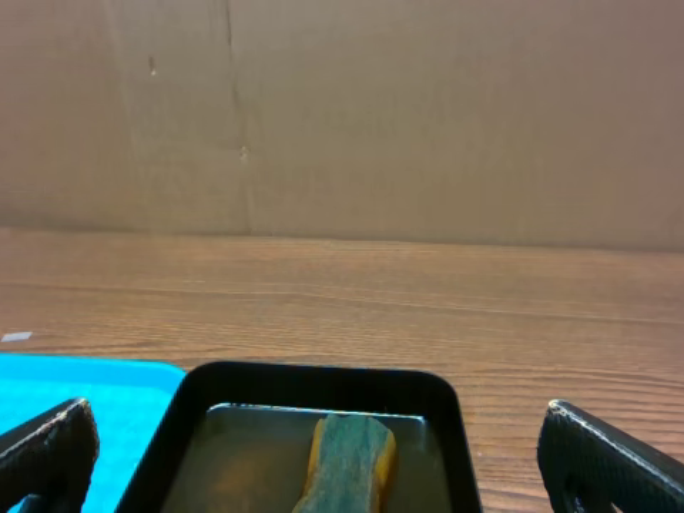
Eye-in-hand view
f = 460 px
<question>I need to know which is nearer the camera, the point at 136,378 or the point at 278,245.</question>
<answer>Of the point at 136,378 and the point at 278,245, the one in front from the camera's view is the point at 136,378.</answer>
<question>The point at 16,83 and the point at 234,231: distance? (Unit: centimetres)</question>
<answer>The distance of the point at 16,83 from the point at 234,231 is about 34 cm.</answer>
<question>please estimate depth for the point at 235,180
(Unit: centimetres)</question>
<answer>The z-distance from the camera to the point at 235,180 is 62 cm.</answer>
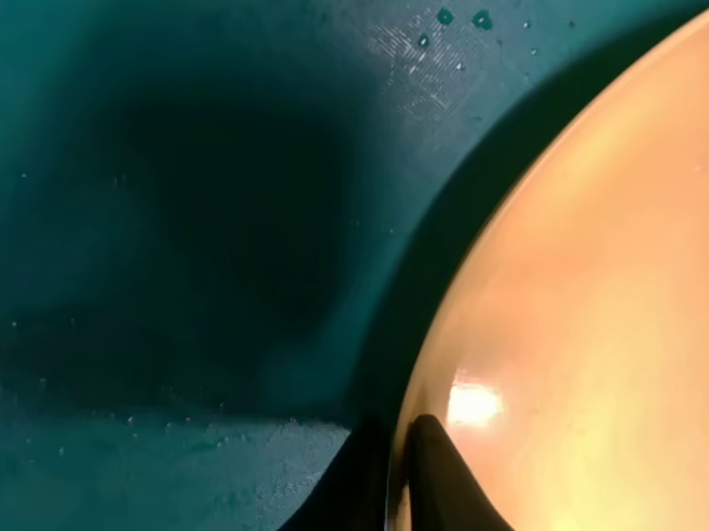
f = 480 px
<question>The point at 306,199 and the point at 547,42: distance? (Unit: centimetres)</question>
<answer>The distance of the point at 306,199 from the point at 547,42 is about 5 cm.</answer>
<question>please estimate depth for the point at 173,337
(Unit: centimetres)</question>
<answer>The z-distance from the camera to the point at 173,337 is 9 cm.</answer>
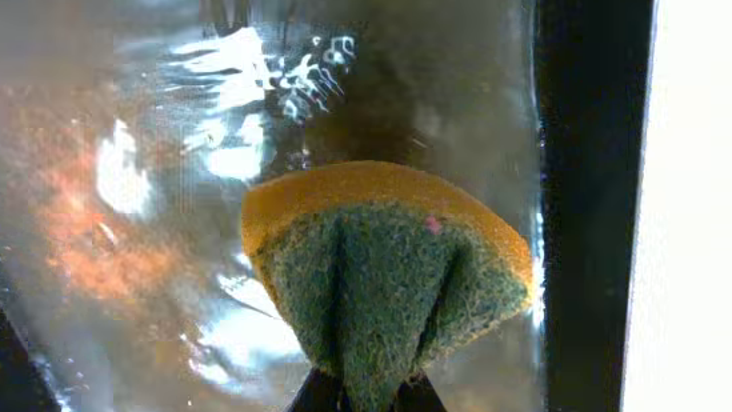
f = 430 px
<question>The point at 256,403 and the point at 400,4: distance? (Unit: centimetres)</question>
<answer>The distance of the point at 256,403 from the point at 400,4 is about 15 cm.</answer>
<question>please estimate depth for the point at 203,230
(Unit: centimetres)</question>
<answer>The z-distance from the camera to the point at 203,230 is 13 cm.</answer>
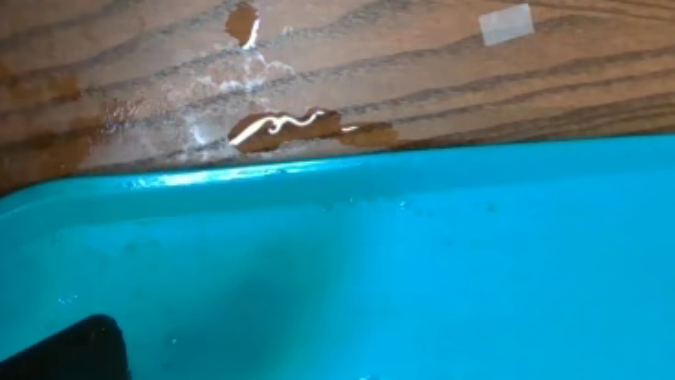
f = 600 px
<question>The point at 591,312 and the point at 288,355: distance? (Unit: centimetres)</question>
<answer>The distance of the point at 591,312 from the point at 288,355 is about 13 cm.</answer>
<question>please estimate depth for the point at 620,256
(Unit: centimetres)</question>
<answer>The z-distance from the camera to the point at 620,256 is 25 cm.</answer>
